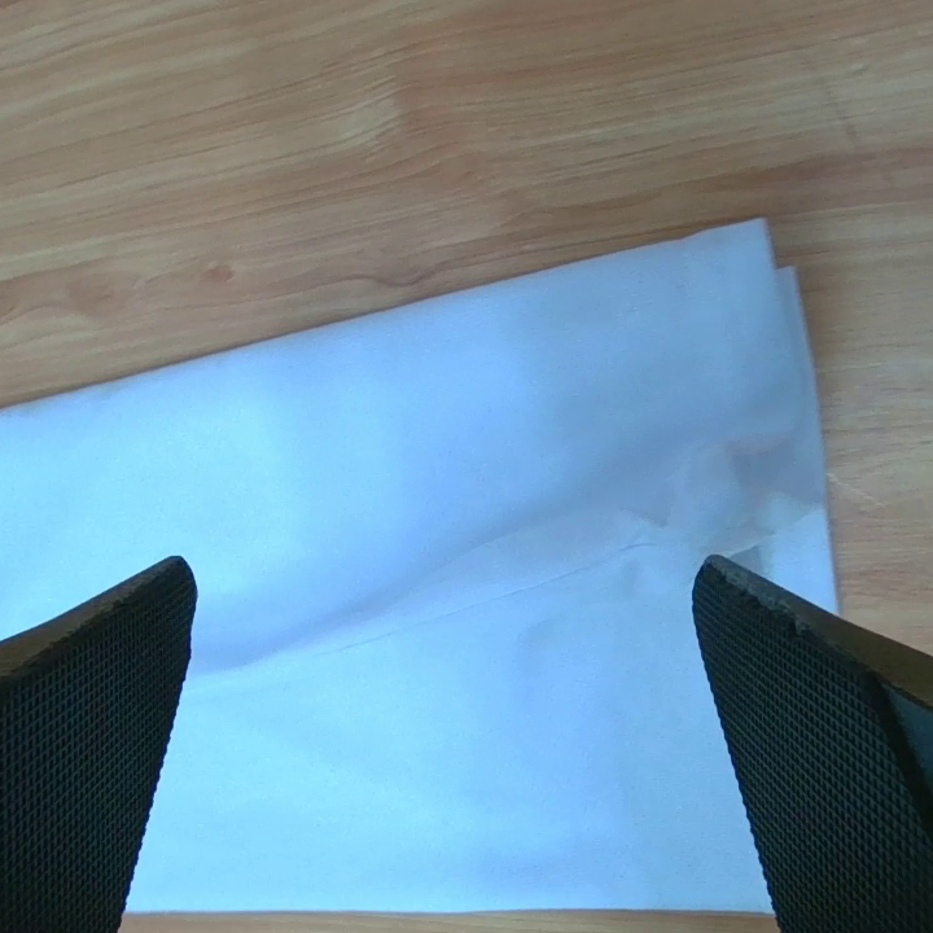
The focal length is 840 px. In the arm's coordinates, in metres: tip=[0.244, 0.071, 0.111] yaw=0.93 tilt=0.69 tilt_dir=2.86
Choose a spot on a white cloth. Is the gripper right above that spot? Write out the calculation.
White cloth: pixel (447, 477)
Going straight down, the gripper lands at: (550, 442)
Offset right in the image: about -0.032 m
Offset up in the image: about -0.013 m
Image right, in the arm's axes = (cos(yaw), sin(yaw)) = (cos(0.93), sin(0.93)) = (0.598, 0.802)
Image up, in the arm's axes = (-sin(yaw), cos(yaw)) = (-0.802, 0.598)
Move = offset right * image right + offset up * image up = -0.032 * (0.598, 0.802) + (-0.013) * (-0.802, 0.598) = (-0.009, -0.033) m
Goal = tip + move = (0.244, 0.071) + (-0.009, -0.033) = (0.235, 0.038) m
Length of the move = sqrt((-0.009)^2 + (-0.033)^2) = 0.034 m
Lined up (within 0.02 m)? 0.034 >= 0.02, so no
